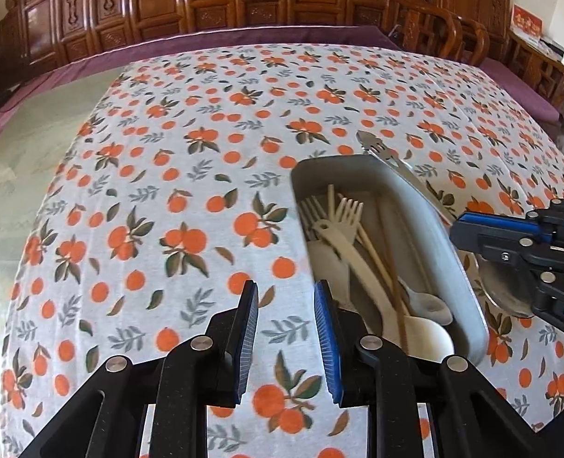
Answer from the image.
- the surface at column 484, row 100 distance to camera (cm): 48
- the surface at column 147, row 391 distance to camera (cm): 7
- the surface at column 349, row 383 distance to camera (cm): 7
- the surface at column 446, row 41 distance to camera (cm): 64
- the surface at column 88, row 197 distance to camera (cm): 30
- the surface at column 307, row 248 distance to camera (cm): 25
